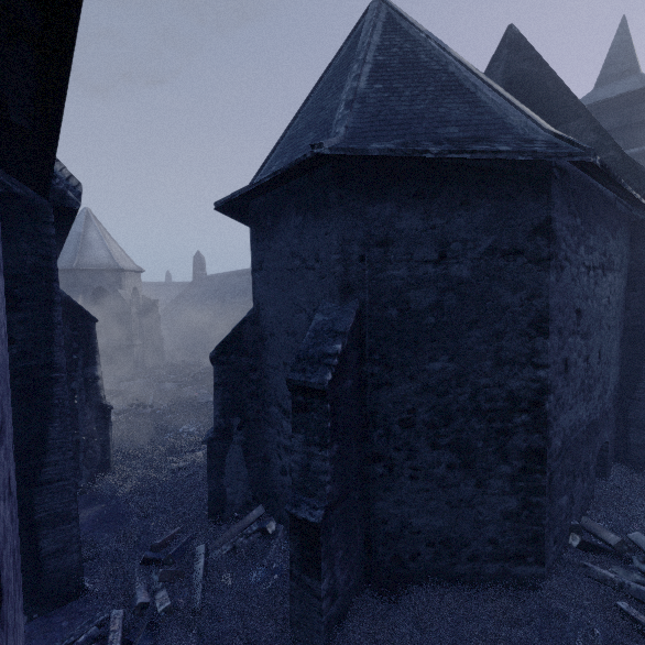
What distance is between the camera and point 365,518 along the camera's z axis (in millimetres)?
5877

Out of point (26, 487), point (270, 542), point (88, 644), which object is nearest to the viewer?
point (88, 644)

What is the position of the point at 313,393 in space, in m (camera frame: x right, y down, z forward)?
(-0.13, 0.99, 4.91)

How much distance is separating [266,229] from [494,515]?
6643 millimetres

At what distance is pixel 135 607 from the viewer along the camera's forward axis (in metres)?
5.49

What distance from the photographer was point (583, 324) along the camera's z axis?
6806 mm

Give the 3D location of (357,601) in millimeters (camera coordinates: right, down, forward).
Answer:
(551, 4446, 5592)

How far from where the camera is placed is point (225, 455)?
7.71 meters

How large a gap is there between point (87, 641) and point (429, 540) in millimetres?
5514

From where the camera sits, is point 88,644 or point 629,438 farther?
point 629,438

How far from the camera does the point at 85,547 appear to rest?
7.26 m

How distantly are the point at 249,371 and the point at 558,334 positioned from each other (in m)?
5.92

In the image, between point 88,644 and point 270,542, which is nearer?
point 88,644

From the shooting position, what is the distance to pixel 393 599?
5517 millimetres

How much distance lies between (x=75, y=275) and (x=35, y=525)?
21.8m

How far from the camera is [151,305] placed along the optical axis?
27.9 m

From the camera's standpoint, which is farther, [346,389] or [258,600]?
[258,600]

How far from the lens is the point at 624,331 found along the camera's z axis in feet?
31.2

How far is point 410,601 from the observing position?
581cm

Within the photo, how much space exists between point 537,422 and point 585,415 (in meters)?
2.30

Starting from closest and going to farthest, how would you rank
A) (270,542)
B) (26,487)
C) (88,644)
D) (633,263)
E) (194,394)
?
1. (88,644)
2. (26,487)
3. (270,542)
4. (633,263)
5. (194,394)

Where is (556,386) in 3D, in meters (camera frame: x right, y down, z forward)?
(3.94, 1.09, 5.91)

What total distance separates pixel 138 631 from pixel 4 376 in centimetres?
498
